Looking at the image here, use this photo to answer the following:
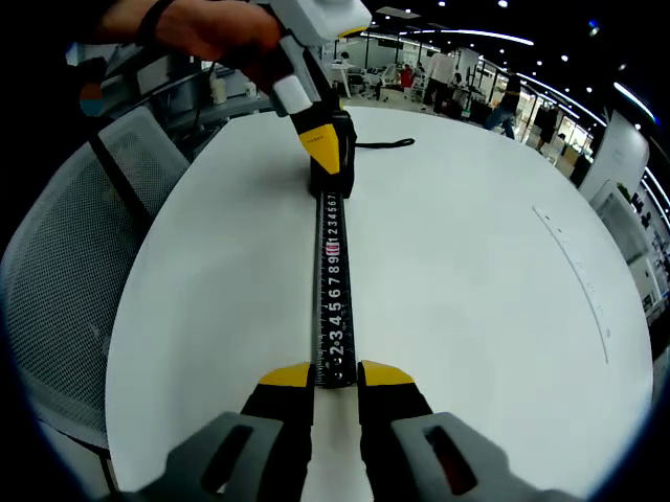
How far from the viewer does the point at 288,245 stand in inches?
7.41

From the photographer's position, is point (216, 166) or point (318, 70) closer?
point (318, 70)

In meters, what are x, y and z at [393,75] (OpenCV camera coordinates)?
(1.233, -4.188, 3.664)

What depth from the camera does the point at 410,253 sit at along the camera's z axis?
188mm

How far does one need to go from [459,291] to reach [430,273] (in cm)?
3.0

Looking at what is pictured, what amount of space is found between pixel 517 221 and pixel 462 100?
190.33 inches

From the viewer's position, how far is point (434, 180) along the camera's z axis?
26.9 cm

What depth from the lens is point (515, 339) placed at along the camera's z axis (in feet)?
0.45

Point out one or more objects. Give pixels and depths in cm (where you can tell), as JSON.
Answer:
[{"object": "blade", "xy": [335, 283], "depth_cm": 15.4}, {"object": "grey mesh chair", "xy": [63, 272]}, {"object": "case", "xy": [347, 160], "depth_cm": 19.7}]

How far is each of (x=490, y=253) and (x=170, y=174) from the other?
0.46 meters

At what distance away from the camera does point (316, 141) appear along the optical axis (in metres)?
0.16

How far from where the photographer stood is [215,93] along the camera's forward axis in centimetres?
79.7

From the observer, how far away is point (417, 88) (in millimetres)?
3607

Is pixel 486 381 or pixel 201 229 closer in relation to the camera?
pixel 486 381

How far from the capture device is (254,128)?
382mm

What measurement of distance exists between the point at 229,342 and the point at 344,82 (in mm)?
4533

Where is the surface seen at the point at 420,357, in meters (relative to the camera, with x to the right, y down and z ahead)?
(0.055, 0.067, 0.133)

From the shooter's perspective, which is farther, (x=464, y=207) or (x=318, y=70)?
(x=464, y=207)
